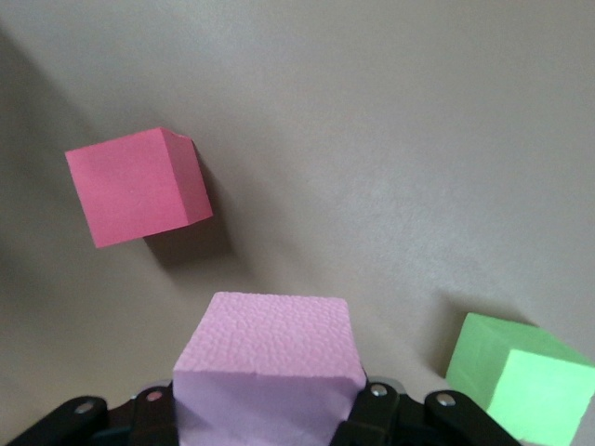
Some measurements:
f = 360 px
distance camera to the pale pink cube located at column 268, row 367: 11.8 centimetres
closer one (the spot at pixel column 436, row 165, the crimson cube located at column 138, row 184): the crimson cube located at column 138, row 184
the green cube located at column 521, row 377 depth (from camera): 22.3 centimetres
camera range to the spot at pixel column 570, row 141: 26.0 centimetres
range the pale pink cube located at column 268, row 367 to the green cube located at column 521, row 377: 18.8 centimetres
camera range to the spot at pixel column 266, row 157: 26.4 centimetres
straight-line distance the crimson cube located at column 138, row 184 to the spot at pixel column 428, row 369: 25.3 centimetres
